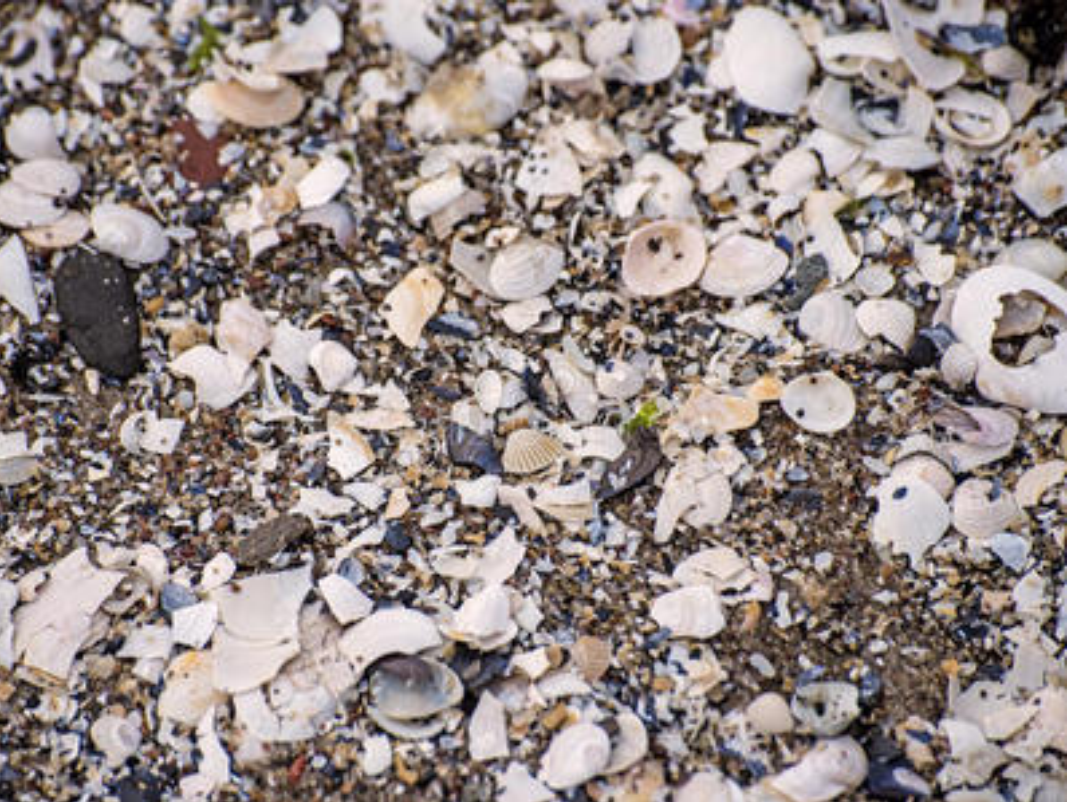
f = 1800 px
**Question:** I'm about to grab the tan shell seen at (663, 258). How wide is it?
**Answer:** 2.7cm.

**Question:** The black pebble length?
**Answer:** 4.1cm.

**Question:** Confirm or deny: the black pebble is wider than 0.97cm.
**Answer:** Yes.

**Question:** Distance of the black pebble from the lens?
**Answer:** 55.6cm.

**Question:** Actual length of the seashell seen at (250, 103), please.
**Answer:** 3.7cm.

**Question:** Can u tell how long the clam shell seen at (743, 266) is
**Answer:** 2.7cm.

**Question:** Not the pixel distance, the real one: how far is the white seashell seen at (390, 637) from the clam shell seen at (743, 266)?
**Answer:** 16.0cm.

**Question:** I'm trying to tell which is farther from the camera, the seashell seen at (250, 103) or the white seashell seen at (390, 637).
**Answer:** The seashell.

